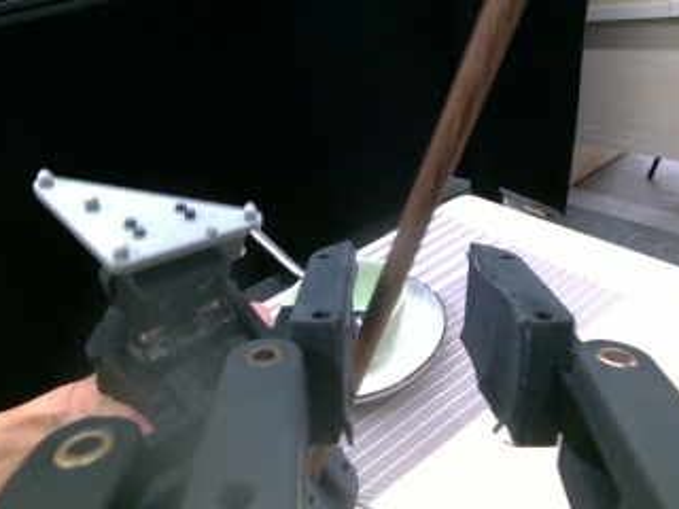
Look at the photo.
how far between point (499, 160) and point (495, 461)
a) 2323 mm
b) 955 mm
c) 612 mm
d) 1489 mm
d
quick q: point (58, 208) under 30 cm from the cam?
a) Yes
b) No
a
